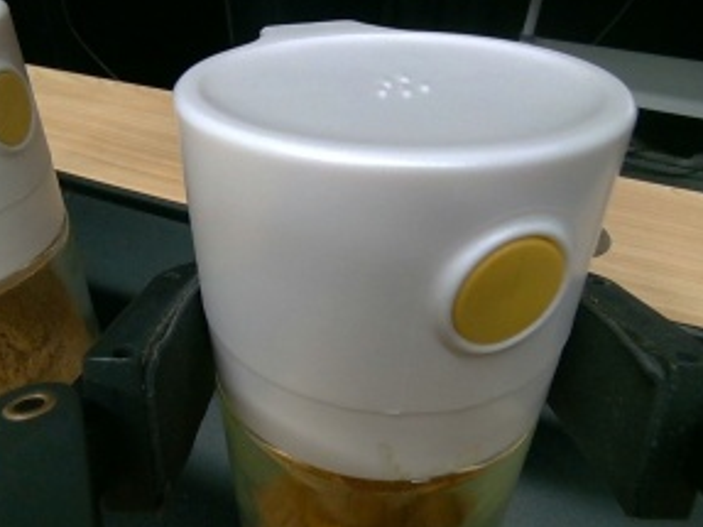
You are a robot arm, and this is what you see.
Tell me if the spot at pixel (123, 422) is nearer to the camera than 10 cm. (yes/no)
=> yes
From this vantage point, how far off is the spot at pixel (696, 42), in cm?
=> 154.2 cm
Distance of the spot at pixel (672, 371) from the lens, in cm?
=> 6.7 cm
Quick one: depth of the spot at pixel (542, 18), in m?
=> 1.701 m
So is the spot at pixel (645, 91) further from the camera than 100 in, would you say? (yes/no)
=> no
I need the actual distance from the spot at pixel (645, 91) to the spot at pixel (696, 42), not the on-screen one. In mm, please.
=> 172 mm
